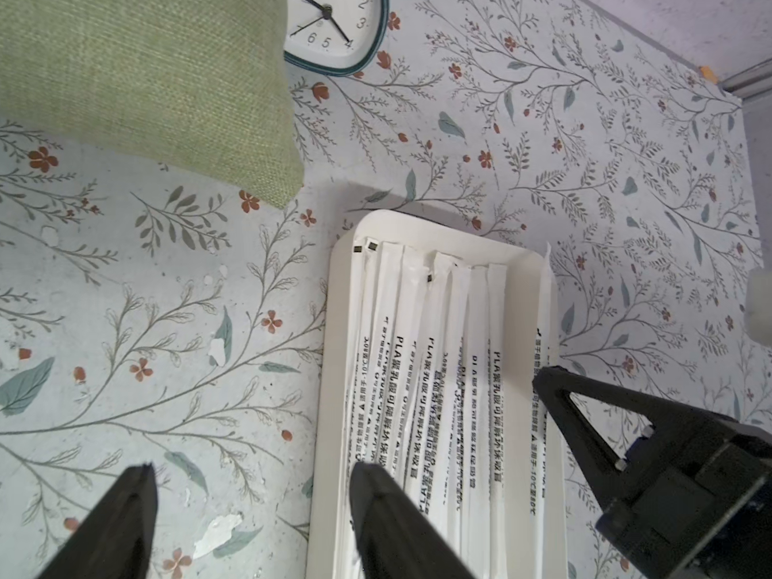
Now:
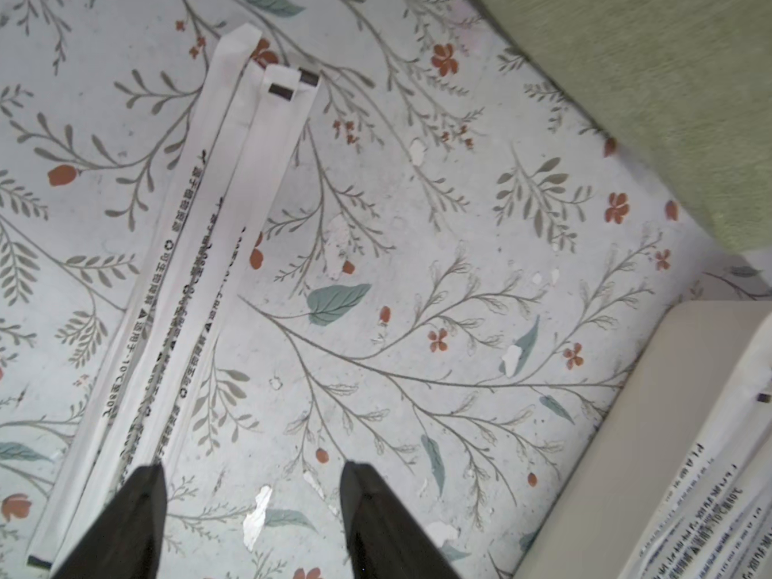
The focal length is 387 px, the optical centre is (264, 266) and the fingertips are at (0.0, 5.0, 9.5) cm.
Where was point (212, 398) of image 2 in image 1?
out of view
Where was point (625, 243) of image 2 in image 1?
[271, 220]
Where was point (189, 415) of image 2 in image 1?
out of view
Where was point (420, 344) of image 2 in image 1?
[126, 381]
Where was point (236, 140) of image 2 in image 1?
out of view
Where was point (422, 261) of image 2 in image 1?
[96, 315]
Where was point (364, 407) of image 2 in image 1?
[95, 460]
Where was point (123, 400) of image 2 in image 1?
out of view
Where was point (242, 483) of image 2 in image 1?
out of view
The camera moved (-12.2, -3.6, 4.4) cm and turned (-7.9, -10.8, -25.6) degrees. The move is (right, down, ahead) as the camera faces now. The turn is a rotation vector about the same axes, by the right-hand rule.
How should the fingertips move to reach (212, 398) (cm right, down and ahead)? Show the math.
Match in image 1: out of view, so can't triangulate
Depth by eye ≈ 16.9 cm
Right of the camera ≈ -2.3 cm
Down from the camera ≈ 5.4 cm
Offset = (right, down, depth) - fingertips = (-2.3, 5.4, 16.9) - (0.0, 5.0, 9.5) = (-2.3, 0.4, 7.4) cm
Between the fingers? no
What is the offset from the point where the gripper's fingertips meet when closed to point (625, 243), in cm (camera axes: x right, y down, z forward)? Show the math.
Match in image 1: (271, 220)
Lens distortion: small
Corrected for the turn = (271, 220) rotated by (7.9, 10.8, 25.6) degrees = (376, 189)
Parallax in x = 376 - 625 = -249 px
Pixels from centre = 376 - 264 = 112 px
Depth = (focal length × move right - pixels from centre × move ahead) / parallax = (387 × (-12.2) - 112 × 4.4) / (-249) = (-4721.4 - 492.8) / (-249) = -5214.2 / (-249) = 20.9 cm
Right of the camera = (x - centre x) × depth / focal length = (625 - 264) × 20.9 / 387 = 19.5 cm
Down from the camera = (y - centre y) × depth / focal length = (243 - 266) × 20.9 / 387 = -1.2 cm
Offset = (right, down, depth) - fingertips = (19.5, -1.2, 20.9) - (0.0, 5.0, 9.5) = (19.5, -6.2, 11.4) cm
Between the fingers? no
